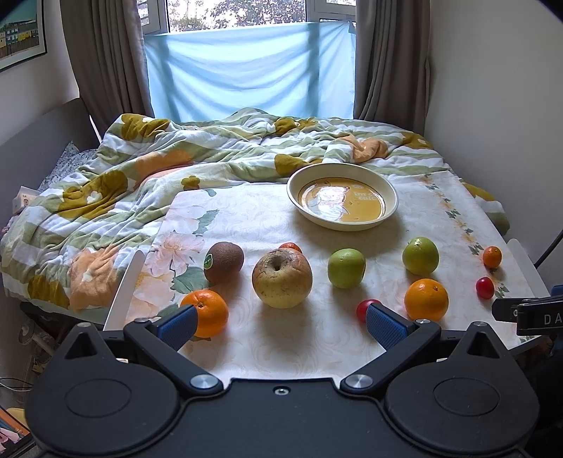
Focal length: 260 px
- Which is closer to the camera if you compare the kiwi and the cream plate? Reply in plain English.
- the kiwi
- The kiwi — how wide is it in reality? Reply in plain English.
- I'd say 5.7cm.
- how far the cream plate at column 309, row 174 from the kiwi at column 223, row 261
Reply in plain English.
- Roughly 26.6cm in a straight line.
